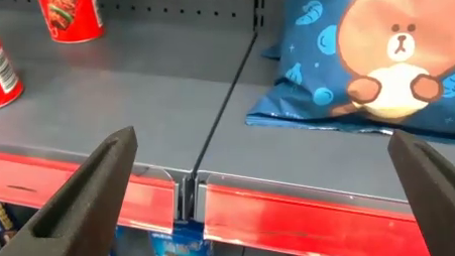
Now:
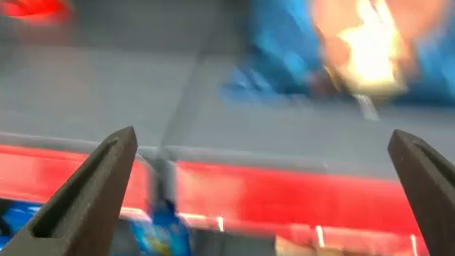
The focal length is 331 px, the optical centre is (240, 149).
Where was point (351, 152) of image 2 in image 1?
[374, 183]
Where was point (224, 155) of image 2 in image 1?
[249, 180]
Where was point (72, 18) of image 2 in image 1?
[111, 43]
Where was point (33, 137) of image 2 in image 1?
[72, 153]
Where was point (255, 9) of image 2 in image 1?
[284, 42]
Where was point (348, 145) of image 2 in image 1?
[371, 176]
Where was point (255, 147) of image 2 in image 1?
[279, 174]
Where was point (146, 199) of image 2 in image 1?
[172, 217]
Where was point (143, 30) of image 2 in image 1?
[177, 56]
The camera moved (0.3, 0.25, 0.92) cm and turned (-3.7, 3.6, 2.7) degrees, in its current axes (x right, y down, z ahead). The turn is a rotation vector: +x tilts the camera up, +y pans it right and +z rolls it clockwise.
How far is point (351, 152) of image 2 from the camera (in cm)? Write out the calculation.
In image 1: (374, 183)
Lens distortion: small
With the camera's turn undone = (374, 183) rotated by (3.7, -3.6, -2.7) degrees = (351, 155)
Disparity in y = 155 - 152 = 3 px, too small to triangulate
Depth by eye ≈ 21.1 cm
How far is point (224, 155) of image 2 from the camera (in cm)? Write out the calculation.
In image 1: (249, 180)
Lens distortion: small
With the camera's turn undone = (249, 180) rotated by (3.7, -3.6, -2.7) degrees = (229, 159)
Disparity in x = 229 - 224 = 5 px, too small to triangulate
Depth by eye ≈ 21.3 cm
